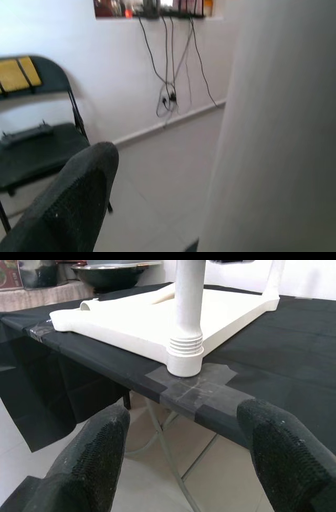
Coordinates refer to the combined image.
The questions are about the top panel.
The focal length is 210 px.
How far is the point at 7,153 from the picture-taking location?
840 mm

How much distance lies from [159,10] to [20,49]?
72.2 cm

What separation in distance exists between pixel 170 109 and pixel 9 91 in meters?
0.971

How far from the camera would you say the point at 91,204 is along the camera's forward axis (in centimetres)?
7.0

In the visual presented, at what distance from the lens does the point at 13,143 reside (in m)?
0.875

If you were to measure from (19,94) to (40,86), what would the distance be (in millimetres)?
89

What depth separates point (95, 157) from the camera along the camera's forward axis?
0.082 meters

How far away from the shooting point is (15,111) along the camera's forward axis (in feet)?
3.082

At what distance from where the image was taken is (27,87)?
2.927 feet

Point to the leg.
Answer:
[273, 131]

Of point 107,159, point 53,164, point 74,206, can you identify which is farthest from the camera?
point 53,164

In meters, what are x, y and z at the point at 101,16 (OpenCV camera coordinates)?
(-0.328, -0.513, 1.022)

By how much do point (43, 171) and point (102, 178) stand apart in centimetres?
88.5

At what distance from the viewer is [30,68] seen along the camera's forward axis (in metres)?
0.880

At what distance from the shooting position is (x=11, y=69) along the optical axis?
33.43 inches

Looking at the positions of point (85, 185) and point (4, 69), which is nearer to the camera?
point (85, 185)

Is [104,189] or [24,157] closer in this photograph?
[104,189]

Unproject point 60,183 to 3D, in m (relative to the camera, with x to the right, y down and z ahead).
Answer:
(-0.034, 0.019, 0.065)
